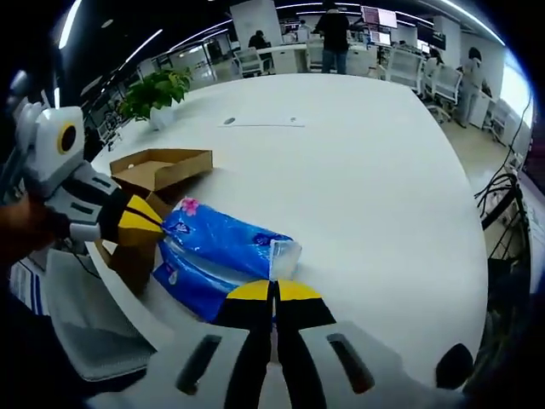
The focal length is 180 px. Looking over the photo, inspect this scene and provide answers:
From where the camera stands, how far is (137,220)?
4.85 inches

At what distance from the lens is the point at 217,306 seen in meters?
0.115

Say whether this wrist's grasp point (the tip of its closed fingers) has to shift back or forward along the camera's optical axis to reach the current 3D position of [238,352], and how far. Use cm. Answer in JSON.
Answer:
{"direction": "back", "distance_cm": 8.4}

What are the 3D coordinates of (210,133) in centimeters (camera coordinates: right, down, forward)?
(-19.6, -21.4, 51.2)

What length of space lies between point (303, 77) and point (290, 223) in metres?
0.803

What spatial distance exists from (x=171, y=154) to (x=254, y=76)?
3233 millimetres

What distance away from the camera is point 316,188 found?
0.981ft

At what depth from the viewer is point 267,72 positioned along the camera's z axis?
2.705 m

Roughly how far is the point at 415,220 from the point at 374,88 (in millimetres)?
653

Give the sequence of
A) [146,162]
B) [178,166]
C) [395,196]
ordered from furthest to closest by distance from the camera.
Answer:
[146,162] > [178,166] > [395,196]

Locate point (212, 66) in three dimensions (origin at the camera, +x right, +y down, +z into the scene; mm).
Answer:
(-1912, -4248, 4247)

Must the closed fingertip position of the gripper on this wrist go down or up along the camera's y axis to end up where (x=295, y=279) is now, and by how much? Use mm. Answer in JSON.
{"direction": "down", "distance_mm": 46}

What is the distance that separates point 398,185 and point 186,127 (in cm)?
71.7

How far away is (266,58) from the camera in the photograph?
8.127 ft

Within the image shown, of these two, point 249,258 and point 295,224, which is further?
point 295,224

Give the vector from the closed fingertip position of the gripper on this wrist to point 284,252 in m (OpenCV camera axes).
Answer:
(-0.003, -0.018, 0.000)

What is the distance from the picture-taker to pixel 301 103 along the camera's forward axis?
522 mm

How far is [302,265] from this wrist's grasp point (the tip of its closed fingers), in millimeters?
106

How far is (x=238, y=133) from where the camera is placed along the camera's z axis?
0.469 meters

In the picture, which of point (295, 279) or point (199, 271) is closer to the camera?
point (199, 271)

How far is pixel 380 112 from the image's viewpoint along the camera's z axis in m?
0.426

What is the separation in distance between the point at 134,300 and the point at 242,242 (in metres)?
0.298

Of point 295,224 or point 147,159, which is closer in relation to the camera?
point 295,224

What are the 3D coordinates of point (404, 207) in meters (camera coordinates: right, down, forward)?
(0.217, 0.010, 0.239)

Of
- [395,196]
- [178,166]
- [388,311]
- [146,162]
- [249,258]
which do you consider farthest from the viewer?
[146,162]

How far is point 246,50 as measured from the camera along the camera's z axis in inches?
92.30

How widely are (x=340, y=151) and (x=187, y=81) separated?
81.7 cm
